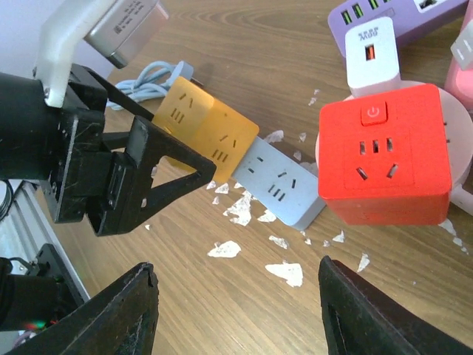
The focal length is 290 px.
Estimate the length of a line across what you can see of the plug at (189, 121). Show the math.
Real size ≈ 8.0 cm
Edges: (161, 103), (242, 156)
Apparent size = sqrt((242 - 161)^2 + (156 - 103)^2) = 97 px
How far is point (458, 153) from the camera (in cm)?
17.9
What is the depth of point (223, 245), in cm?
27.7
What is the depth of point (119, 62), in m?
0.16
